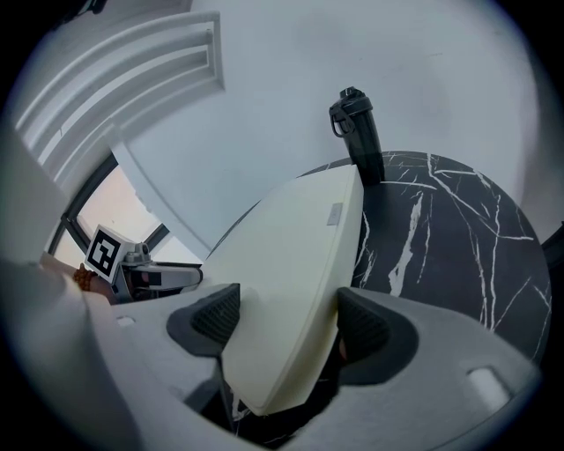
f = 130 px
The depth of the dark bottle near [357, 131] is 0.209 m.
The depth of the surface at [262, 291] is 0.102 m.
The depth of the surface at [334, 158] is 0.678 m.
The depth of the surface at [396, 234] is 0.167 m.
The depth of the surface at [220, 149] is 0.896 m.
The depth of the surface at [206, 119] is 0.793 m.
